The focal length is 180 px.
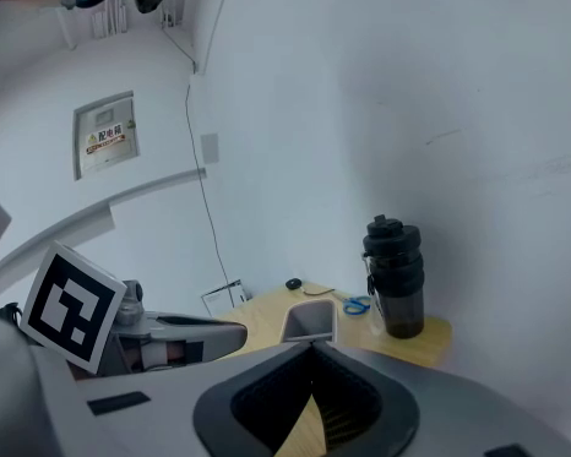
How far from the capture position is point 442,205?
0.216 m

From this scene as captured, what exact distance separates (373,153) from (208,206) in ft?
3.734

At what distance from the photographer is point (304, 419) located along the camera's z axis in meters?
0.170

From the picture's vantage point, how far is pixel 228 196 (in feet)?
3.964

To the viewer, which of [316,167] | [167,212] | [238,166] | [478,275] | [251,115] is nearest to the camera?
[478,275]

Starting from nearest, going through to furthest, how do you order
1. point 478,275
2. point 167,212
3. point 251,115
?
point 478,275 < point 251,115 < point 167,212

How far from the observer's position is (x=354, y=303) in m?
0.399

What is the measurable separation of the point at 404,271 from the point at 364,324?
164 mm

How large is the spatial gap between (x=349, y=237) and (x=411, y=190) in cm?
18.0

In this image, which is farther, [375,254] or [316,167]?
[316,167]

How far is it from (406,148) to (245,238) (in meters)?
0.952

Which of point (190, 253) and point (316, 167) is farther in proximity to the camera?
point (190, 253)

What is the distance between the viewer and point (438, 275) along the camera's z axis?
0.782ft

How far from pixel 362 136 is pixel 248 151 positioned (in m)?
0.566

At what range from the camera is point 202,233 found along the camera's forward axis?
1.206m

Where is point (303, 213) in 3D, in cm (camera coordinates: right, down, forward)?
(5.1, -4.3, 54.1)

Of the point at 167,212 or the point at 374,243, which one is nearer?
the point at 374,243

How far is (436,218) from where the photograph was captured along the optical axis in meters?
0.227

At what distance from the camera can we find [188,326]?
0.147m

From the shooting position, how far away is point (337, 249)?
454mm

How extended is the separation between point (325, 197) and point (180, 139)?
121.9 cm

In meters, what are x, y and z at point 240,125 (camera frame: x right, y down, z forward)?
(-0.200, -0.446, 0.769)

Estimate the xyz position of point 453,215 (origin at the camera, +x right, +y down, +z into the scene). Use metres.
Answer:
(0.239, -0.026, 0.203)
